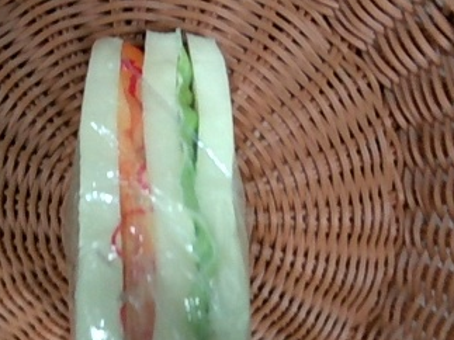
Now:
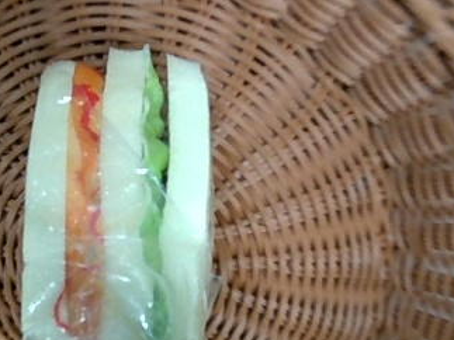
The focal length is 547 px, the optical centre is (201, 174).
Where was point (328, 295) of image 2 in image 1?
[341, 250]
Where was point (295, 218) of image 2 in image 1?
[311, 176]
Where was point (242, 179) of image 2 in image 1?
[261, 138]
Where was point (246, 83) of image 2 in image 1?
[266, 48]
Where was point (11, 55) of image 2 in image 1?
[46, 22]
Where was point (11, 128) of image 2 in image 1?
[46, 91]
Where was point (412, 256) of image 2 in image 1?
[421, 213]
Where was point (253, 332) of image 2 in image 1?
[271, 283]
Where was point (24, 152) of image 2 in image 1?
[58, 113]
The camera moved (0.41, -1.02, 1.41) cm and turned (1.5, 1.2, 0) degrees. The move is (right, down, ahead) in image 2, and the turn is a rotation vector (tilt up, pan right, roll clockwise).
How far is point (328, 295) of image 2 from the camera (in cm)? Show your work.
In image 1: (341, 250)
Lens distortion: small
With the camera's turn undone = (341, 250) rotated by (-1.5, -1.2, 0) degrees = (329, 264)
Parallax in y = 264 − 295 = -31 px
Pixels from centre = 264 − 174 = 90 px
Depth = (focal length × move down − pixels from centre × move ahead) / parallax = (547 × (-1.02) − 90 × 1.41) / (-31) = (-557.94 − 126.9) / (-31) = -684.84 / (-31) = 22.1 cm
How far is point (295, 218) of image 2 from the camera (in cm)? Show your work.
In image 1: (311, 176)
Lens distortion: small
With the camera's turn undone = (311, 176) rotated by (-1.5, -1.2, 0) degrees = (299, 190)
Parallax in y = 190 − 218 = -28 px
Pixels from centre = 190 − 174 = 16 px
Depth = (focal length × move down − pixels from centre × move ahead) / parallax = (547 × (-1.02) − 16 × 1.41) / (-28) = (-557.94 − 22.56) / (-28) = -580.5 / (-28) = 20.7 cm
